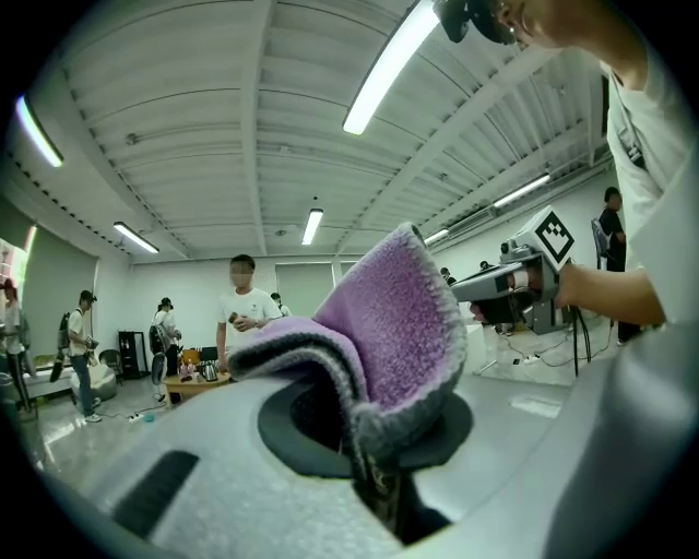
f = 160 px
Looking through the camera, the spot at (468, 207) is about 331.6 centimetres away.
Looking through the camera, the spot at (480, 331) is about 200.3 centimetres away.
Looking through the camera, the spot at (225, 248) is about 337.0 centimetres away.
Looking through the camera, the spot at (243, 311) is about 121.8 centimetres away.
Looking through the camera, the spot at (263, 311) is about 130.4 centimetres away.
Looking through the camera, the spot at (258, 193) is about 190.8 centimetres away.
